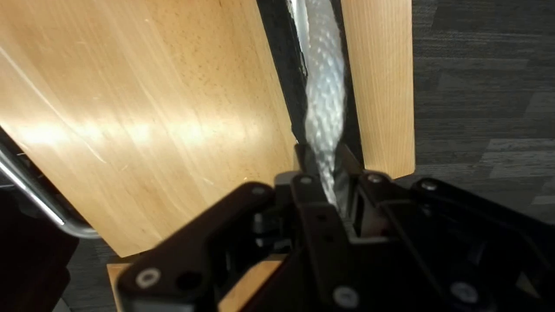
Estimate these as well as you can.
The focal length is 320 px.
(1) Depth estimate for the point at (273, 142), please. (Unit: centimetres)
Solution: 39.9 cm.
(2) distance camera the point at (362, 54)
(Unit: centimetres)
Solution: 35.1 cm.
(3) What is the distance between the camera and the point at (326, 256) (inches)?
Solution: 3.1 in.
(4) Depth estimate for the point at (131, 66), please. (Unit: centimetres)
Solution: 32.4 cm.
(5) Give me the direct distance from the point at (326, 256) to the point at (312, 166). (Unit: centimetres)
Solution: 6.9 cm.
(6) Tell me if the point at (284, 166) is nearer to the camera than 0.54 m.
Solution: Yes.
